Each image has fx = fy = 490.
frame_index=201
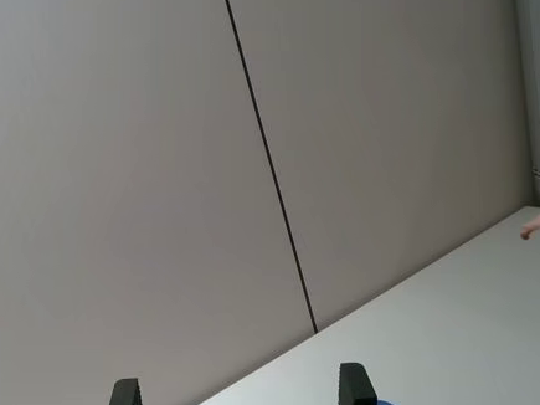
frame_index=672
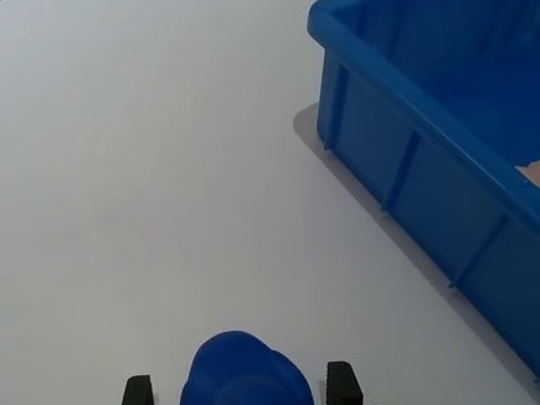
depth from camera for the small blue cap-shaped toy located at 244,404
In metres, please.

0.148

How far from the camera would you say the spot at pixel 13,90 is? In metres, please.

0.284

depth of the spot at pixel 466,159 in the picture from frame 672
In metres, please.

0.168

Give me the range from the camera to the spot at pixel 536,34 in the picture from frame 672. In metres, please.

0.314

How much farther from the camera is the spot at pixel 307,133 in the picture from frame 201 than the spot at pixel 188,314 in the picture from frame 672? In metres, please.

0.375

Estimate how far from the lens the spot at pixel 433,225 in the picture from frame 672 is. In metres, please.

0.213

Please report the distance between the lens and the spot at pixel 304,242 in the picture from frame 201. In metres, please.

0.598

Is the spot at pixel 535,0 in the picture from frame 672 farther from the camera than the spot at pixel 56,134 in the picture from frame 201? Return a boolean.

false

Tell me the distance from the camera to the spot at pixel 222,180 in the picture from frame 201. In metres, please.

0.528

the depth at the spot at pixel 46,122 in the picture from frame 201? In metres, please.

0.425

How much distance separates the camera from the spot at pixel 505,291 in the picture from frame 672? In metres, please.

0.190

